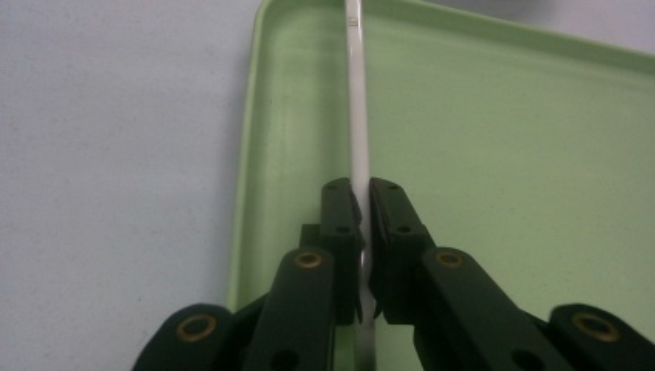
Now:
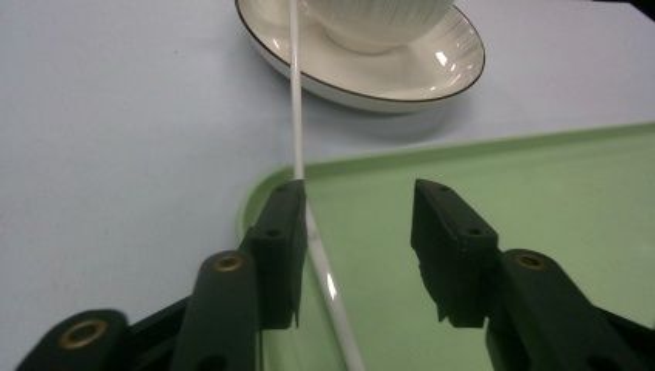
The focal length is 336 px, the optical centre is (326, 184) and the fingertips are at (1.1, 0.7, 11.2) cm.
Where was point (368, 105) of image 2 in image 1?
out of view
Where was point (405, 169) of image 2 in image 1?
[469, 39]
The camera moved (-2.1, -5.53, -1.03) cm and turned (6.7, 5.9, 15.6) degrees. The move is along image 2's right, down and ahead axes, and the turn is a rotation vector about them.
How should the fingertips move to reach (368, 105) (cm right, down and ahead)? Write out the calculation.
In image 1: out of view, so can't triangulate
Estimated depth ≈ 19.4 cm
Right of the camera = (x − centre x) × depth / focal length = (368 − 326) × 19.4 / 336 = 2.4 cm
Down from the camera = (y − centre y) × depth / focal length = (105 − 184) × 19.4 / 336 = -4.6 cm
Offset = (right, down, depth) − fingertips = (2.4, -4.6, 19.4) − (1.1, 0.7, 11.2) = (1.3, -5.3, 8.2) cm
Would the fingertips close on that exact spot? no
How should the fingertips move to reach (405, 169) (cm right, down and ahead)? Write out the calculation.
In image 1: (469, 39)
Lens distortion: small
Corrected for the turn = (469, 39) rotated by (-6.7, -5.9, -15.6) degrees = (389, 61)
Shift in y = 61 − 169 = -108 px
Pixels from centre = 61 − 184 = -123 px
Depth = (focal length × move down − pixels from centre × move ahead) / shift = (336 × (-5.53) − (-123) × (-1.03)) / (-108) = (-1858.08 − 126.69) / (-108) = -1984.77 / (-108) = 18.4 cm
Right of the camera = (x − centre x) × depth / focal length = (405 − 326) × 18.4 / 336 = 4.3 cm
Down from the camera = (y − centre y) × depth / focal length = (169 − 184) × 18.4 / 336 = -0.8 cm
Offset = (right, down, depth) − fingertips = (4.3, -0.8, 18.4) − (1.1, 0.7, 11.2) = (3.2, -1.5, 7.2) cm
Would the fingertips close on that exact spot? no
